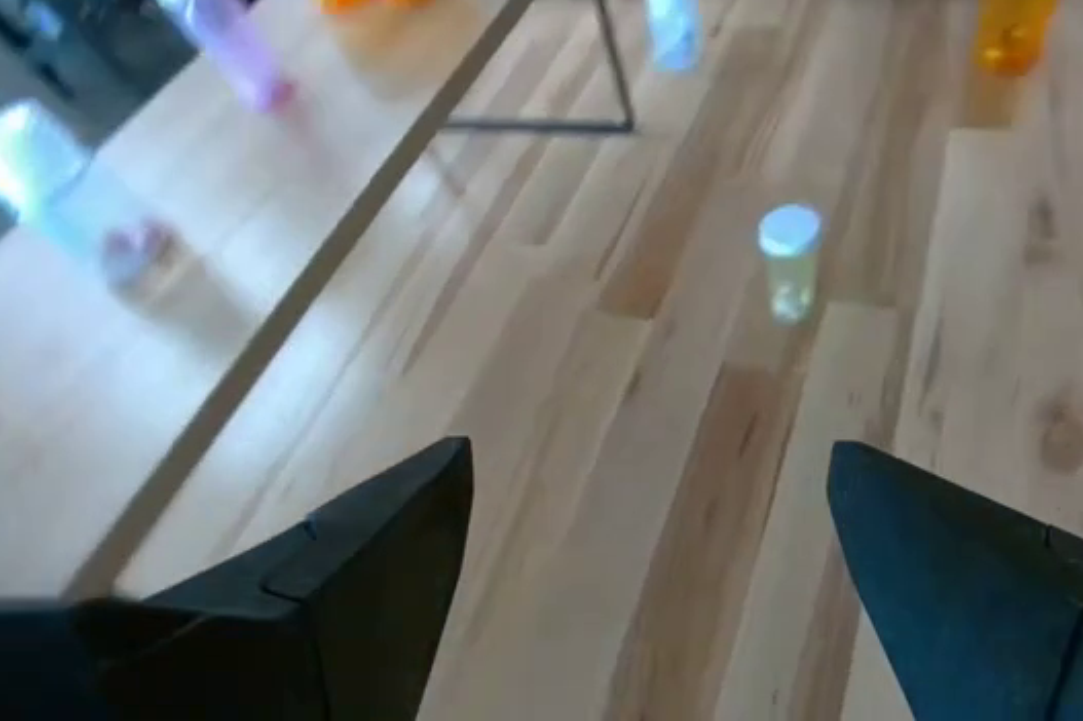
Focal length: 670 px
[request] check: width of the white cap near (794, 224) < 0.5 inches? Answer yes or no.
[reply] no
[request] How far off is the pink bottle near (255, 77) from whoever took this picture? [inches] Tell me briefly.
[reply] 12.4 inches from the camera.
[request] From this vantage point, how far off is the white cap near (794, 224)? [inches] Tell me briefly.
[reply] About 12.1 inches.
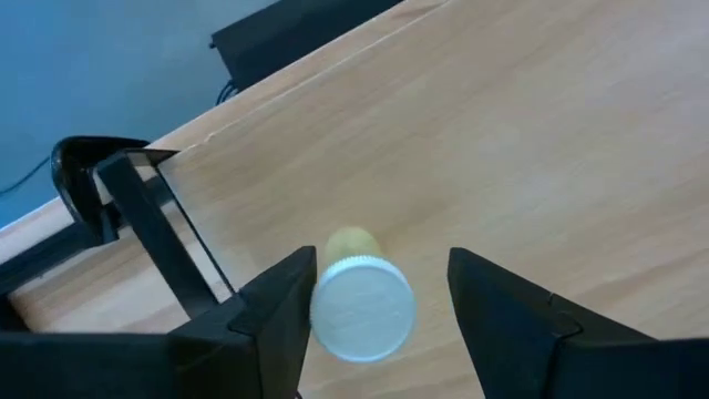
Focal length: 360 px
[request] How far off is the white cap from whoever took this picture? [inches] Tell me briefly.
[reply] 3.6 inches from the camera.
